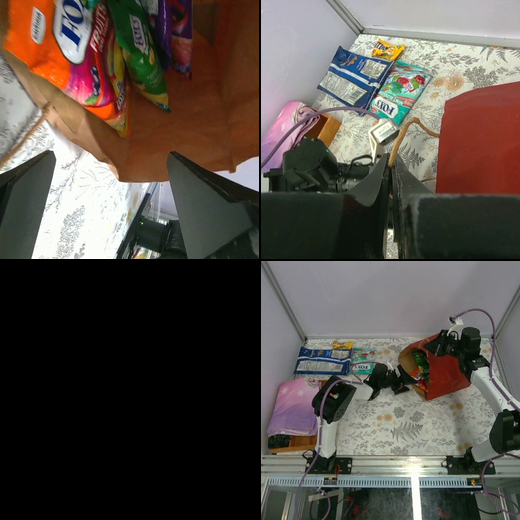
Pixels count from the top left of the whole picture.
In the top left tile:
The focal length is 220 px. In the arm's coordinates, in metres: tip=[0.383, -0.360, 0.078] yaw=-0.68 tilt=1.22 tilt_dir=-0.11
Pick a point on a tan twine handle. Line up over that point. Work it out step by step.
Tan twine handle: at (18, 144)
Going straight down, the gripper lands at: (35, 139)
Gap right in the picture ~ -0.017 m
Gap up in the picture ~ 0.004 m
Picture right, in the arm's axes = (cos(yaw), sin(yaw)) = (cos(-0.68), sin(-0.68)) = (0.778, -0.629)
Picture up, in the arm's axes = (-sin(yaw), cos(yaw)) = (0.629, 0.778)
Move = gap right * picture right + gap up * picture up = -0.017 * (0.778, -0.629) + 0.004 * (0.629, 0.778) = (-0.011, 0.014) m
New position = tip + move = (0.383, -0.360) + (-0.011, 0.014) = (0.372, -0.346) m
Length of the move = sqrt((-0.011)**2 + 0.014**2) = 0.018 m
Lined up already (within 0.02 m)? 0.018 < 0.02, so yes
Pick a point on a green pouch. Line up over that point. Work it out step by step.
Green pouch: at (142, 51)
Going straight down, the gripper lands at: (35, 139)
Gap right in the picture ~ 0.070 m
Gap up in the picture ~ 0.067 m
Picture right, in the arm's axes = (cos(yaw), sin(yaw)) = (cos(-0.68), sin(-0.68)) = (0.778, -0.629)
Picture up, in the arm's axes = (-sin(yaw), cos(yaw)) = (0.629, 0.778)
Move = gap right * picture right + gap up * picture up = 0.070 * (0.778, -0.629) + 0.067 * (0.629, 0.778) = (0.097, 0.008) m
New position = tip + move = (0.383, -0.360) + (0.097, 0.008) = (0.480, -0.352) m
Length of the move = sqrt(0.097**2 + 0.008**2) = 0.097 m
Lined up already (within 0.02 m)? 0.097 >= 0.02, so no
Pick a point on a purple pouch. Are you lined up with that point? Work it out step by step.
Purple pouch: at (176, 23)
Going straight down, the gripper lands at: (35, 139)
Gap right in the picture ~ 0.142 m
Gap up in the picture ~ 0.096 m
Picture right, in the arm's axes = (cos(yaw), sin(yaw)) = (cos(-0.68), sin(-0.68)) = (0.778, -0.629)
Picture up, in the arm's axes = (-sin(yaw), cos(yaw)) = (0.629, 0.778)
Move = gap right * picture right + gap up * picture up = 0.142 * (0.778, -0.629) + 0.096 * (0.629, 0.778) = (0.171, -0.015) m
New position = tip + move = (0.383, -0.360) + (0.171, -0.015) = (0.554, -0.375) m
Length of the move = sqrt(0.171**2 + (-0.015)**2) = 0.172 m
Lined up (within 0.02 m)? 0.172 >= 0.02, so no
